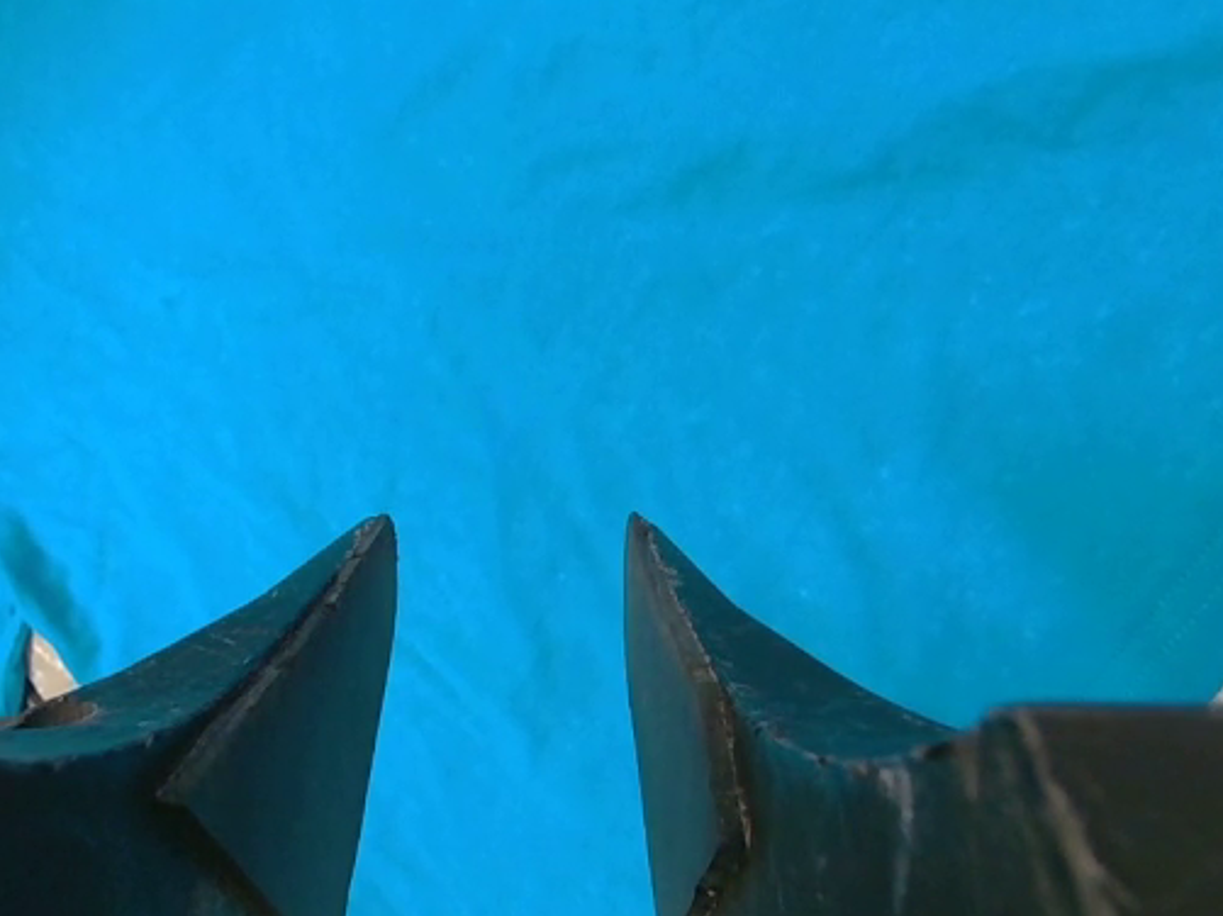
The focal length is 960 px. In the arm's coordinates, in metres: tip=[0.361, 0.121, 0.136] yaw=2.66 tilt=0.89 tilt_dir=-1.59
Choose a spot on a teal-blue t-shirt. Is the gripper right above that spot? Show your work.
Teal-blue t-shirt: pixel (817, 208)
Going straight down, the gripper lands at: (746, 451)
Error right in the image ≈ 0.017 m
Error up in the image ≈ 0.063 m
Image right, in the arm's axes = (cos(yaw), sin(yaw)) = (cos(2.66), sin(2.66)) = (-0.886, 0.463)
Image up, in the arm's axes = (-sin(yaw), cos(yaw)) = (-0.463, -0.886)
Move = error right × image right + error up × image up = 0.017 × (-0.886, 0.463) + 0.063 × (-0.463, -0.886) = (-0.044, -0.048) m
New position = tip + move = (0.361, 0.121) + (-0.044, -0.048) = (0.317, 0.073) m
Length of the move = √((-0.044)² + (-0.048)²) = 0.065 m
Lined up (within 0.02 m)? 0.065 ≥ 0.02, so no
